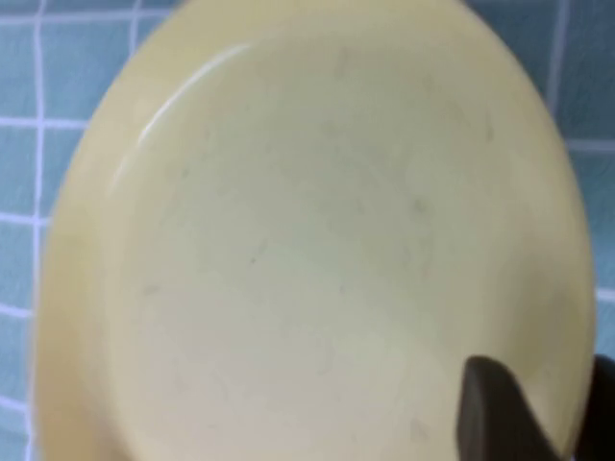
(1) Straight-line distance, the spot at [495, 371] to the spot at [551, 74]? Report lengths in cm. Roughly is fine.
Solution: 11 cm.
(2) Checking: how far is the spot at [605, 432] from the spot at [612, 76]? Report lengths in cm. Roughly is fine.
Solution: 11 cm.
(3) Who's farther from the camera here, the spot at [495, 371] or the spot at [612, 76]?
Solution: The spot at [612, 76].
